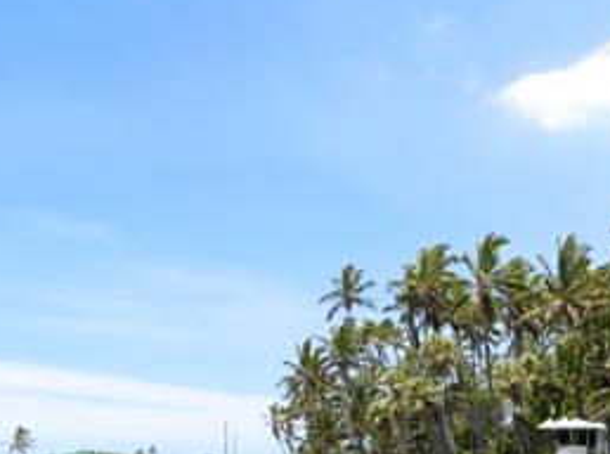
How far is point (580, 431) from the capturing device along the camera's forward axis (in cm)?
4865

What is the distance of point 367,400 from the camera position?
7258 centimetres

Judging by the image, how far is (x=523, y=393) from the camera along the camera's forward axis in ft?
205

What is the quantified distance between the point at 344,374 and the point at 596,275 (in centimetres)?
2828

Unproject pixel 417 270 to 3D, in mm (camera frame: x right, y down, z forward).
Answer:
(7711, 3046, 59482)

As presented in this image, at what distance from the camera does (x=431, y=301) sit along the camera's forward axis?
192 feet

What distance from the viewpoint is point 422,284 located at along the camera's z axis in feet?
192

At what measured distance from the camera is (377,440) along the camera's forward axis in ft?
240

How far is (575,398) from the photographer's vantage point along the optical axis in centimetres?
5572

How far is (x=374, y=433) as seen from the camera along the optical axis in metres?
71.0

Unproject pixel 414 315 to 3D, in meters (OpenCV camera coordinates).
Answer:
(7.74, 6.25, 60.78)

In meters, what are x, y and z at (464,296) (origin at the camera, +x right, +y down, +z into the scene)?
(10.52, 4.61, 56.82)

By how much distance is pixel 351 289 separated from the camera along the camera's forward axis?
7195 cm
